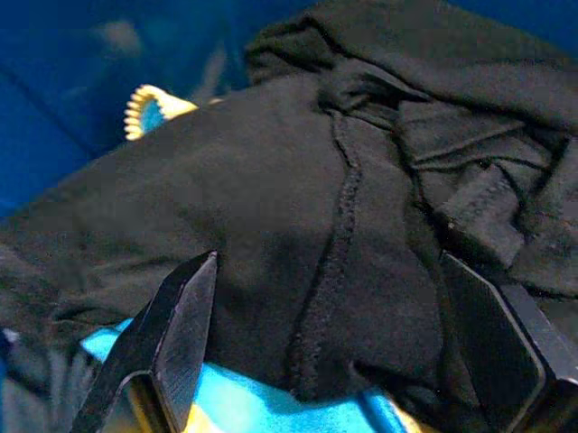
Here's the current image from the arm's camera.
[request] Depth to the spot at (x=349, y=134), please. Report lengths in mm.
[reply] From the lens, the spot at (x=349, y=134) is about 140 millimetres away.
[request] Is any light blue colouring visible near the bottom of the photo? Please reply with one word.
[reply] Yes
[request] Is the spot seen at (x=298, y=226) more than 70 millimetres from where the picture was taken?
[reply] yes
[request] Work out whether the spot at (x=128, y=231) or the spot at (x=468, y=286) is the more distant one.
[reply] Between the spot at (x=468, y=286) and the spot at (x=128, y=231), the one that lies farther from the camera is the spot at (x=128, y=231).
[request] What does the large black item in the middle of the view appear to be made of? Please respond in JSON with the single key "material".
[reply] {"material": "fabric"}
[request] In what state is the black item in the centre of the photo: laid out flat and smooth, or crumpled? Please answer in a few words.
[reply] Crumpled, with folds
